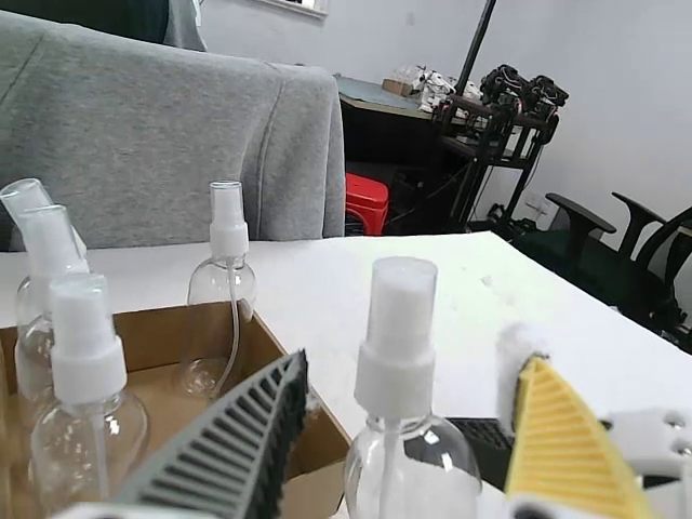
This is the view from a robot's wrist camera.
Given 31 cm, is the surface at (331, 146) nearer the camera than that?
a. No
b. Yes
a
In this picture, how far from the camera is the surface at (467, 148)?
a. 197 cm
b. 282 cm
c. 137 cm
a
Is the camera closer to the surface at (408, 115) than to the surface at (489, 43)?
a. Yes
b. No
a
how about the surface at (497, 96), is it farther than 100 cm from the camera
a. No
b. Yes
b
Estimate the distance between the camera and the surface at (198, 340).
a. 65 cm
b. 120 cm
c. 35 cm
c
